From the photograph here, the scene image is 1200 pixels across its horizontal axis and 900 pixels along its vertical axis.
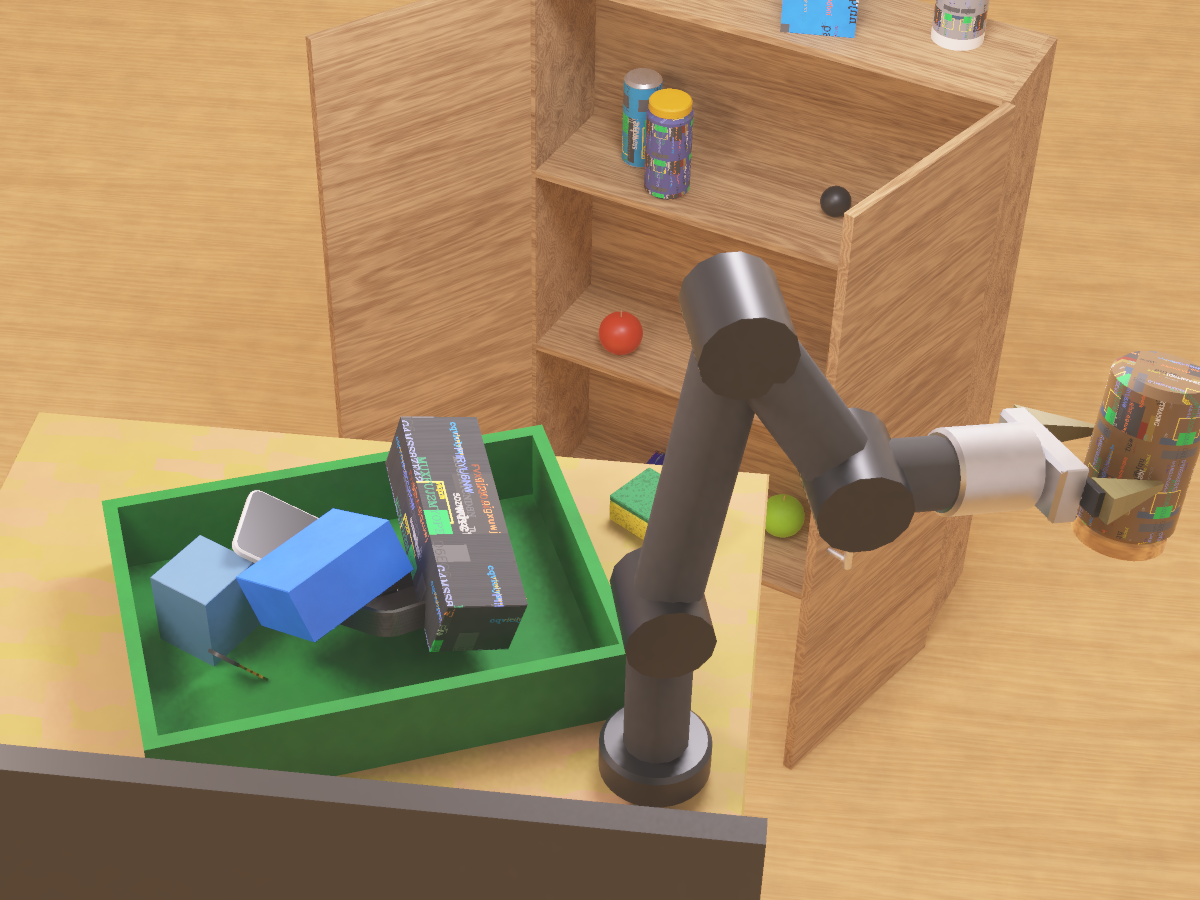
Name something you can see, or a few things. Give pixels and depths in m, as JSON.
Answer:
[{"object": "box", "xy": [324, 574], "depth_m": 1.689}]

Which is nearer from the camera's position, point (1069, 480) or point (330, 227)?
point (1069, 480)

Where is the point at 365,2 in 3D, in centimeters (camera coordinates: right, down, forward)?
(-50.9, -97.1, 455.8)

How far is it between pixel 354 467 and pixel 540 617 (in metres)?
0.217

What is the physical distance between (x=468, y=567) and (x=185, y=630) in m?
0.255

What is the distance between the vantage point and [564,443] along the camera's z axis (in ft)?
11.026

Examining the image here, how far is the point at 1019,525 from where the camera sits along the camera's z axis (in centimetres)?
330.9

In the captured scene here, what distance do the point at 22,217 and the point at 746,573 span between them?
2413mm

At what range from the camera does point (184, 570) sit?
69.80 inches

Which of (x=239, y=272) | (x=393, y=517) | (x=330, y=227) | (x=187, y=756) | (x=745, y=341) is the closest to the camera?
(x=745, y=341)

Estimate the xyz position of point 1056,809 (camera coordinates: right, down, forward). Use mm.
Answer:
(624, 491, 2870)

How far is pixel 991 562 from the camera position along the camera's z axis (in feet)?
10.640

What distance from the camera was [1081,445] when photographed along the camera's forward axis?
3.461 metres

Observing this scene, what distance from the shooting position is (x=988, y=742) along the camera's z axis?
296.1 cm

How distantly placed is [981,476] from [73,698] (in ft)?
2.587

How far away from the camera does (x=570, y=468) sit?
6.561 feet

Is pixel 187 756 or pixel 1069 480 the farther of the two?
pixel 187 756

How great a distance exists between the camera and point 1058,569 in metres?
3.234
